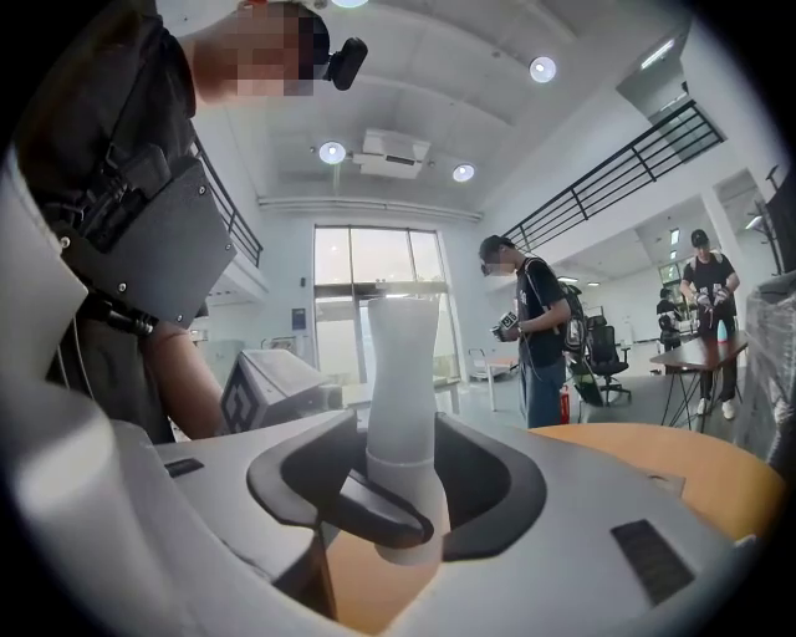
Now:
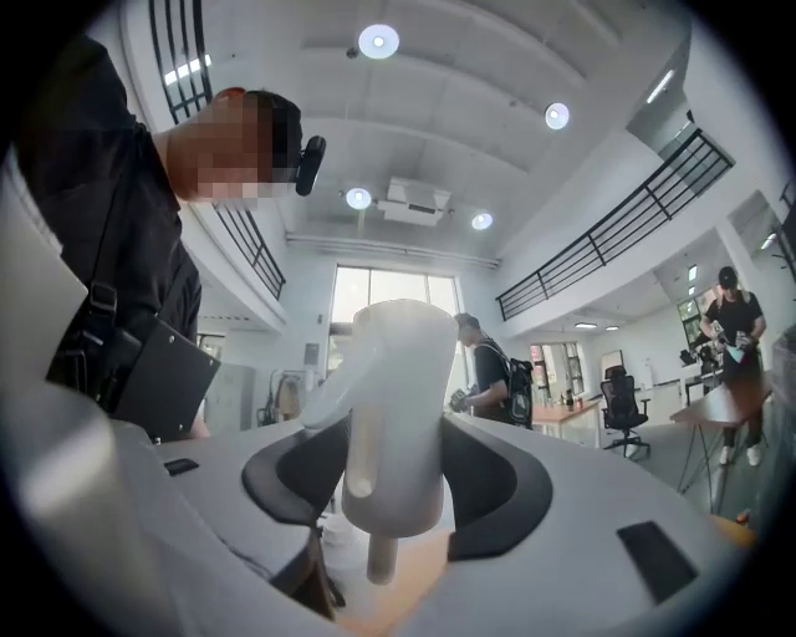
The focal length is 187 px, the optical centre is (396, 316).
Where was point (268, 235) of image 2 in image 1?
[239, 202]
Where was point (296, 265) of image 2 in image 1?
[272, 230]
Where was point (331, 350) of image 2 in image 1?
[318, 314]
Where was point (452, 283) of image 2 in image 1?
[434, 237]
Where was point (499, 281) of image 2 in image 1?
[481, 235]
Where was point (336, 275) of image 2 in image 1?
[315, 236]
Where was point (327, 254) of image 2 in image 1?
[304, 215]
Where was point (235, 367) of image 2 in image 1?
[224, 343]
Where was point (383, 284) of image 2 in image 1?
[364, 242]
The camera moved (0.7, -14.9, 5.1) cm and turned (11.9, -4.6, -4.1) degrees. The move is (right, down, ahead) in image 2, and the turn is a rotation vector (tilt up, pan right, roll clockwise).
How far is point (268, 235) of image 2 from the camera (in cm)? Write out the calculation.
Match in image 1: (239, 202)
Lens distortion: too large to triangulate
Depth ≈ 435.1 cm
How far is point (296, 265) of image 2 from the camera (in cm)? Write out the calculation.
Match in image 1: (272, 230)
Lens distortion: too large to triangulate
Depth ≈ 593.6 cm
